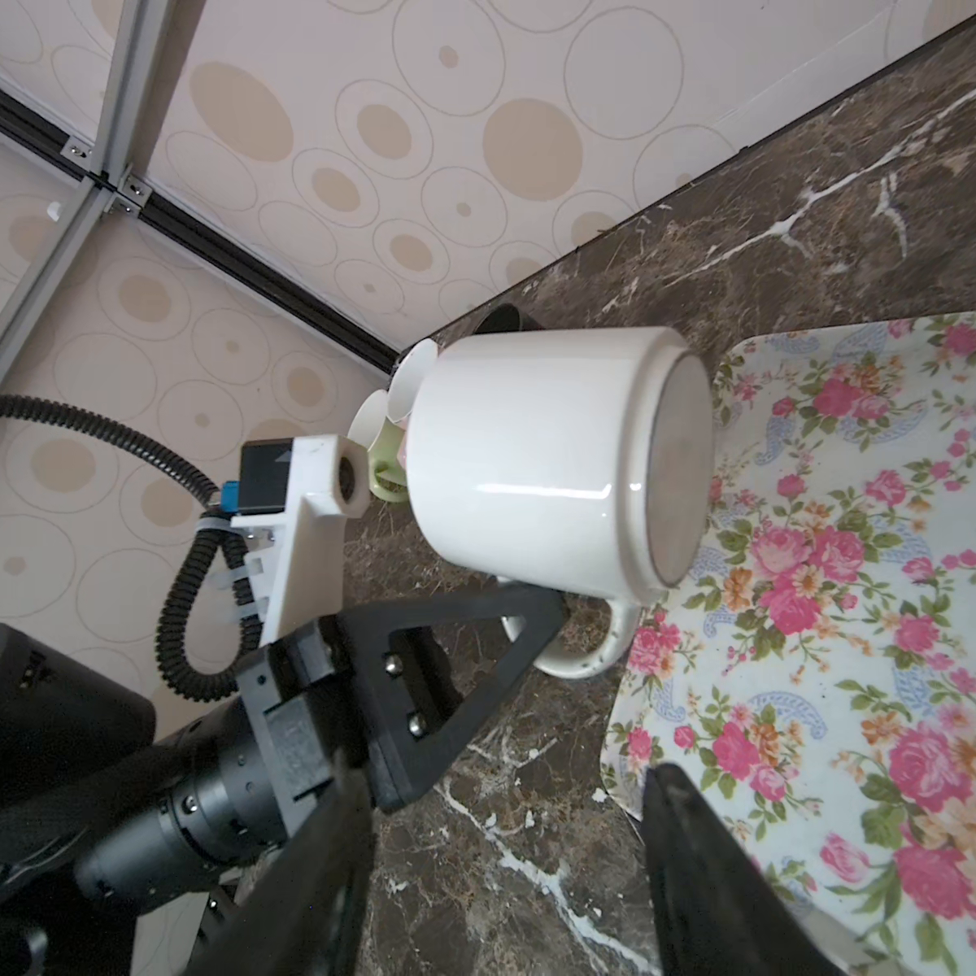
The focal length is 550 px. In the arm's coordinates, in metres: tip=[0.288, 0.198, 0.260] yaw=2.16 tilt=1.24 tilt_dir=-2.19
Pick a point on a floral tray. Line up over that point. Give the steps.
Floral tray: pixel (887, 668)
Where the gripper would land: (916, 854)
Gap right in the picture ≈ 0.016 m, after correcting for the viewing angle (in raw pixels, the point is left of the landing spot)
Gap up in the picture ≈ 0.070 m
Picture right, in the arm's axes = (cos(yaw), sin(yaw)) = (cos(2.16), sin(2.16)) = (-0.556, 0.831)
Picture up, in the arm's axes = (-sin(yaw), cos(yaw)) = (-0.831, -0.556)
Move = gap right × picture right + gap up × picture up = 0.016 × (-0.556, 0.831) + 0.070 × (-0.831, -0.556) = (-0.067, -0.026) m
Target = tip + move = (0.288, 0.198) + (-0.067, -0.026) = (0.221, 0.172) m
Distance to move = √((-0.067)² + (-0.026)²) = 0.072 m
Already lined up (within 0.02 m)? 0.072 ≥ 0.02, so no
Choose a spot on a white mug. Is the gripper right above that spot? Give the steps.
White mug: pixel (562, 424)
Where the gripper would land: (916, 854)
Gap right in the picture ≈ 0.003 m
Gap up in the picture ≈ 0.089 m
Picture right, in the arm's axes = (cos(yaw), sin(yaw)) = (cos(2.16), sin(2.16)) = (-0.556, 0.831)
Picture up, in the arm's axes = (-sin(yaw), cos(yaw)) = (-0.831, -0.556)
Move = gap right × picture right + gap up × picture up = 0.003 × (-0.556, 0.831) + 0.089 × (-0.831, -0.556) = (-0.076, -0.047) m
Target = tip + move = (0.288, 0.198) + (-0.076, -0.047) = (0.212, 0.151) m
Distance to move = √((-0.076)² + (-0.047)²) = 0.089 m
Lined up (within 0.02 m)? 0.089 ≥ 0.02, so no
